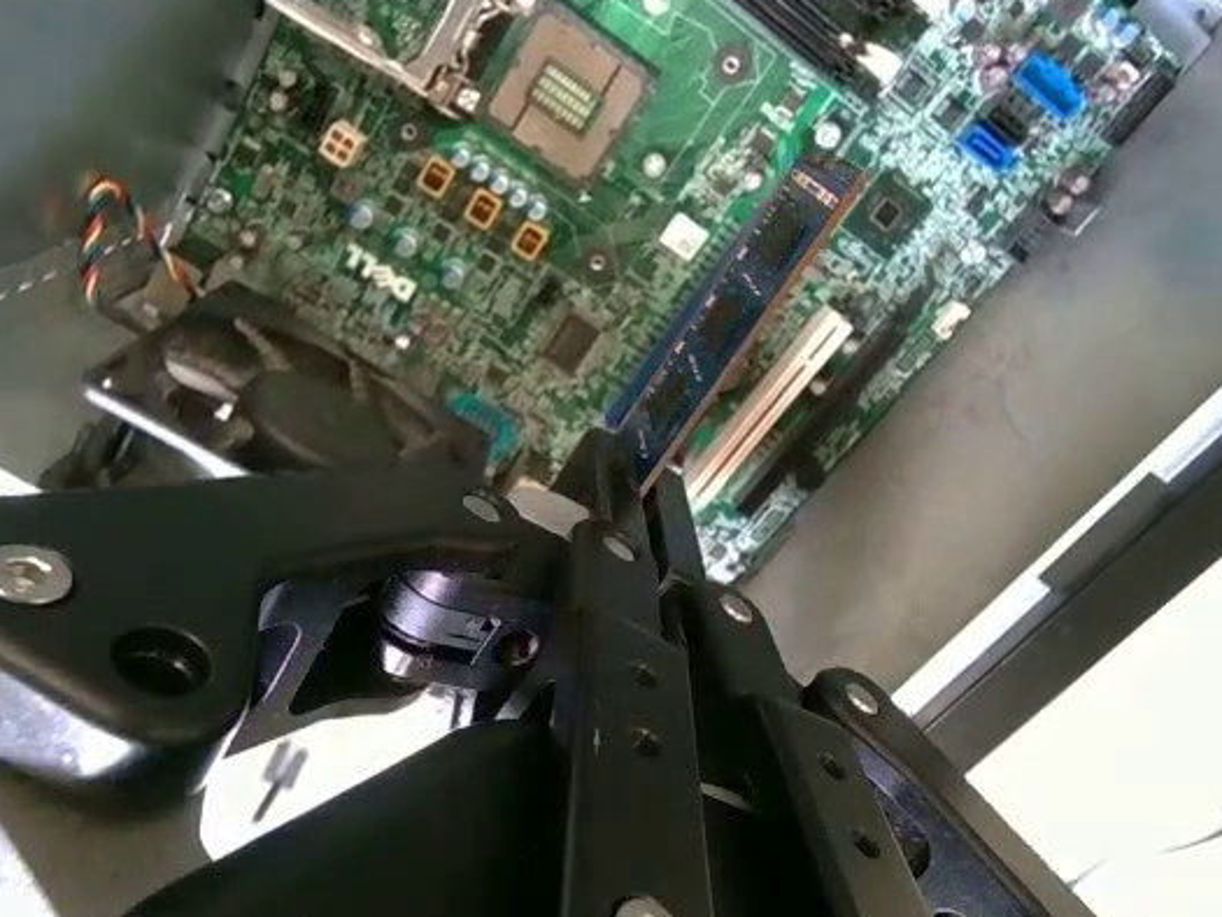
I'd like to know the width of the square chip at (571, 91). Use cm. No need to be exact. Approx. 4 cm
